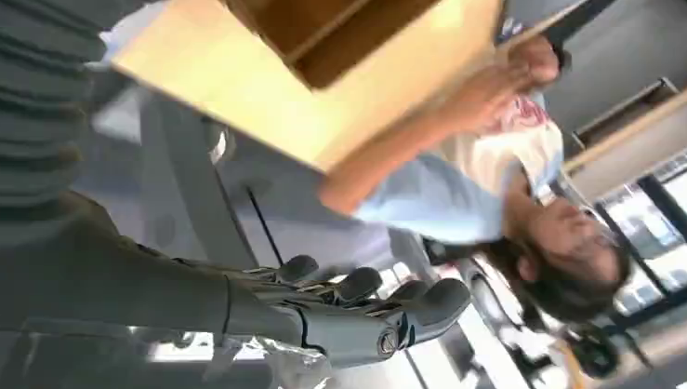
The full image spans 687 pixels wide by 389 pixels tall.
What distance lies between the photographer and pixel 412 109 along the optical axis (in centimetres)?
74.4

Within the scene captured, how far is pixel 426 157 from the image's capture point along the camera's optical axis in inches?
31.65

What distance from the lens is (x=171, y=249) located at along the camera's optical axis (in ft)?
3.921

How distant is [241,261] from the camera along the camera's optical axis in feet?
4.227

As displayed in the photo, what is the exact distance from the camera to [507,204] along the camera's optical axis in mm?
880

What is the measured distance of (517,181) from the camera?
2.922 feet

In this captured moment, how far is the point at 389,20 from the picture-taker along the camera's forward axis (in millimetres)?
294

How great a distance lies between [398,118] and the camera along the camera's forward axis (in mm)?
749

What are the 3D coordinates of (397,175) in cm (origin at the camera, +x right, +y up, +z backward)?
(10.3, 3.6, -76.6)

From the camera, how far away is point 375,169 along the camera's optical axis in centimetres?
72.9
